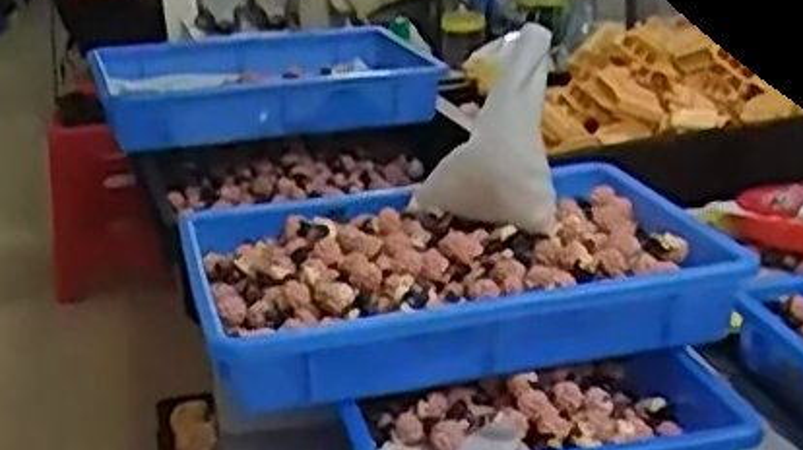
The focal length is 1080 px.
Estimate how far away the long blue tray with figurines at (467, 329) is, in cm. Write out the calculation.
Edges: (197, 318), (748, 249)
True size ≈ 42.2 cm
Size in the image = √((748 - 197)² + (318 - 249)²) = 555 px
Depth = focal length × true size / size in the image = 1080 × 42.2 / 555 = 82.1 cm
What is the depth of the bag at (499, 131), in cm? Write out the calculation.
Edges: (531, 23), (531, 234)
True size ≈ 15.3 cm
Size in the image = 234 - 23 = 211 px
Depth = focal length × true size / size in the image = 1080 × 15.3 / 211 = 78.3 cm
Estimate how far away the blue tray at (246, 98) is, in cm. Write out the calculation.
Edges: (98, 101), (446, 69)
True size ≈ 41.9 cm
Size in the image = √((446 - 98)² + (101 - 69)²) = 349 px
Depth = focal length × true size / size in the image = 1080 × 41.9 / 349 = 129.7 cm
